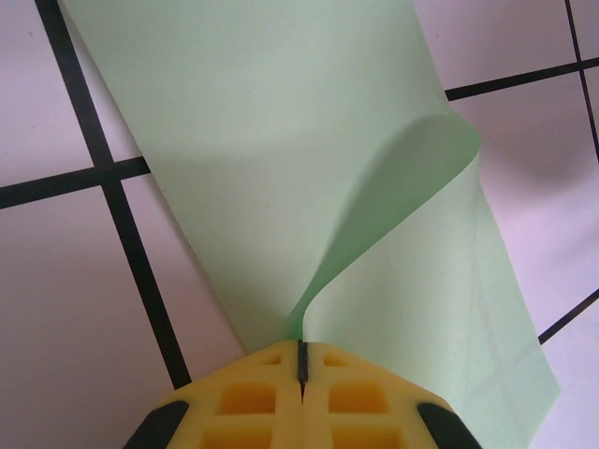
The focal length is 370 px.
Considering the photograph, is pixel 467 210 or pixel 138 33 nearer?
pixel 138 33

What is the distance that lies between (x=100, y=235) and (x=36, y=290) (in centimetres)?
1.6

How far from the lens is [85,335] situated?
0.075 meters

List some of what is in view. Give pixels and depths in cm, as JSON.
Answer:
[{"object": "tiled table", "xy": [56, 299], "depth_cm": 7.3}, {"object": "sheet", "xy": [254, 140], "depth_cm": 9.3}]

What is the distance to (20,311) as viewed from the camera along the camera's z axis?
0.232 feet

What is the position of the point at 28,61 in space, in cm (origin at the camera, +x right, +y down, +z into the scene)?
(-5.4, -3.3, 7.3)

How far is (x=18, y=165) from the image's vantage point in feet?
0.234

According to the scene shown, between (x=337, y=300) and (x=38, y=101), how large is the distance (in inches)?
3.24

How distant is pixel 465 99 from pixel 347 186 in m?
0.062

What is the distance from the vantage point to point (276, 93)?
0.315 feet

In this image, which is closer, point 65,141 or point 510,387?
point 65,141

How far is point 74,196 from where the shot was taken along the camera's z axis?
0.076m

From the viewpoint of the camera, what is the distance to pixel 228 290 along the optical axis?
8.9 cm

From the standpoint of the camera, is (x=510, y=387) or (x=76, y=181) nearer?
(x=76, y=181)

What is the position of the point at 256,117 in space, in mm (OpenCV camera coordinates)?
(-10, -28, 93)

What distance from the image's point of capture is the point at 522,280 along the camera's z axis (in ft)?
0.462

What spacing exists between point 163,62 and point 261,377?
7.2 cm

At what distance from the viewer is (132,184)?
0.081 m
